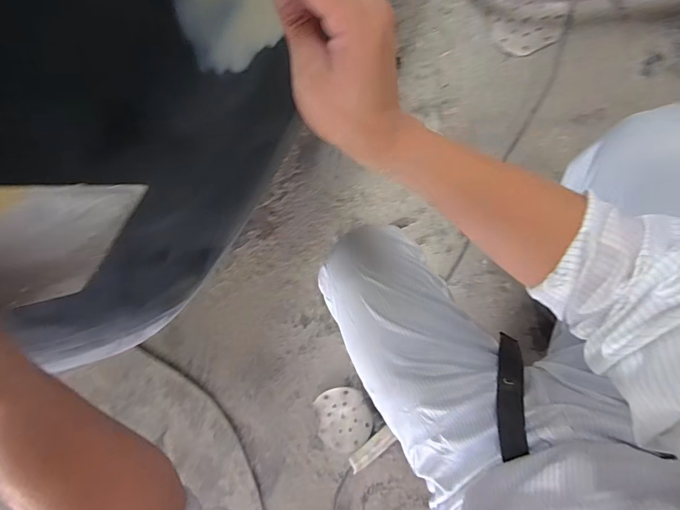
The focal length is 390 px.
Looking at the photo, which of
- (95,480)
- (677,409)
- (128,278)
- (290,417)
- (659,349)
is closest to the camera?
(677,409)

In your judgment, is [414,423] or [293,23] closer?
[293,23]

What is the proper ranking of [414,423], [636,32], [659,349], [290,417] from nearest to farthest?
[659,349] < [414,423] < [636,32] < [290,417]

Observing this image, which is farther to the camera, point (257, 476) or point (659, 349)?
point (257, 476)

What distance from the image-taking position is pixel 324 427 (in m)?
0.91

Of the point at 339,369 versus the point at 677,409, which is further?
the point at 339,369

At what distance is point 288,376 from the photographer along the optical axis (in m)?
0.93

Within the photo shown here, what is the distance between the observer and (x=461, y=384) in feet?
1.71

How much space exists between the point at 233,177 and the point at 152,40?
0.539 feet

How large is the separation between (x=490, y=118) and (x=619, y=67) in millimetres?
252

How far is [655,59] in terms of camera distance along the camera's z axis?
69.7cm

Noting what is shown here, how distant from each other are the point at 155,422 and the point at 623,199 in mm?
1126

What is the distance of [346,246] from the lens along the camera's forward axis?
1.941ft

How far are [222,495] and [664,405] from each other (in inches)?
41.32

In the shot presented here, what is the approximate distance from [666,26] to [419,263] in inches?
26.06

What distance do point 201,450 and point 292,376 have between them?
1.014ft

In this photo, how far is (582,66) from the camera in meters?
0.74

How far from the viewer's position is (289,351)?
0.93 meters

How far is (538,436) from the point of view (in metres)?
0.45

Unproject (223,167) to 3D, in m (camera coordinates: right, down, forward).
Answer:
(-0.117, -0.089, 0.390)

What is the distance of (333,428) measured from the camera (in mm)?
908

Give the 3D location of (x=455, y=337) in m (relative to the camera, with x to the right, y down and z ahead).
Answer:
(0.169, 0.120, 0.568)

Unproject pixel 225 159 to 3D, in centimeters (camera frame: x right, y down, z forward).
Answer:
(-11.5, -9.6, 38.6)
